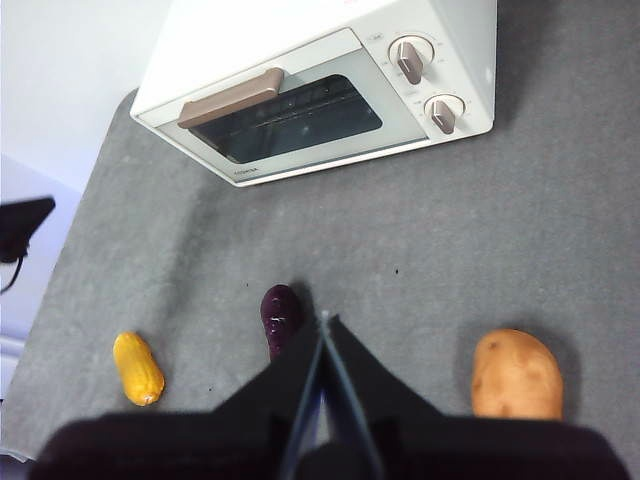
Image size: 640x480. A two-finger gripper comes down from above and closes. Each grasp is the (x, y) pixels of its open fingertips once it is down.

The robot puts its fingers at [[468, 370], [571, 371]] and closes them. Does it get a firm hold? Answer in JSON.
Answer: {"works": true}

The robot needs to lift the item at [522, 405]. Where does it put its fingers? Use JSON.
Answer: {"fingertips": [[462, 374], [577, 371]]}

